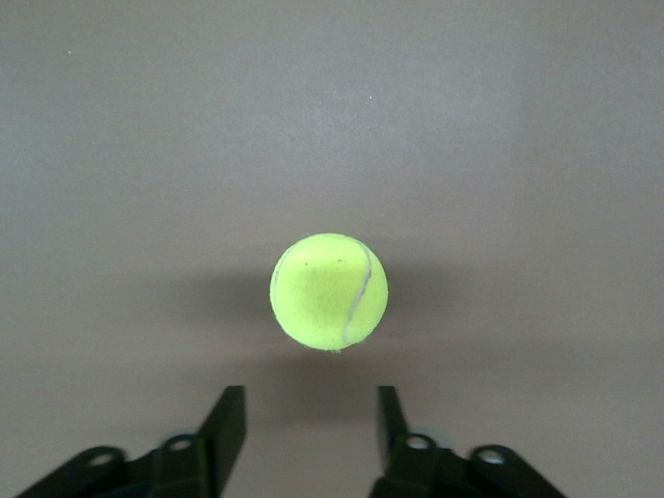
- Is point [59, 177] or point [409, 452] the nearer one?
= point [409, 452]
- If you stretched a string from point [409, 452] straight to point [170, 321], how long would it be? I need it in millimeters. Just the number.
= 197
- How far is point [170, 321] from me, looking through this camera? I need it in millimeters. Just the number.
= 261
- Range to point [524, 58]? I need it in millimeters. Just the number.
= 240
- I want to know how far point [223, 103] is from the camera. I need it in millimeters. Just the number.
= 243
